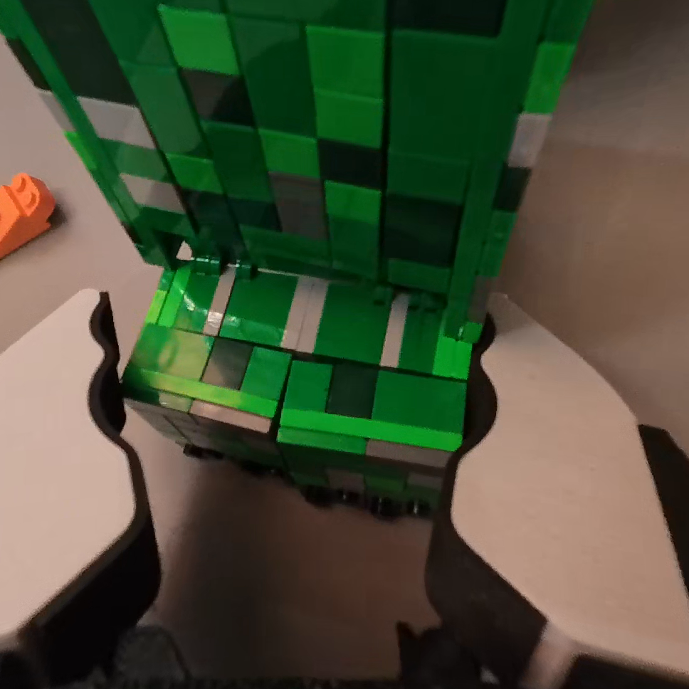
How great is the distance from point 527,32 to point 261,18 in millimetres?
26

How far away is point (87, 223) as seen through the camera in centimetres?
18.2

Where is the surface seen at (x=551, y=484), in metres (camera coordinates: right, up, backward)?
(0.027, -0.019, -0.082)

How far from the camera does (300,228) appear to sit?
9.1 centimetres

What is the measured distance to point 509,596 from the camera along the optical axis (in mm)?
68

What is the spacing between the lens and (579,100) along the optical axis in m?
0.193

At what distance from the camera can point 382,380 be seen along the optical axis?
0.107 m

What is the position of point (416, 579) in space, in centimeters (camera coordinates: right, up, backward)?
(1.6, -5.5, -14.0)

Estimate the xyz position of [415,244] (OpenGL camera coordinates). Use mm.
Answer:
(10, 15, -87)

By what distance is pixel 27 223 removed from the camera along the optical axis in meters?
0.174

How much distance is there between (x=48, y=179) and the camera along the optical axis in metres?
0.190

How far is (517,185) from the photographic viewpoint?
72 millimetres

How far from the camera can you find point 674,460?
0.287ft
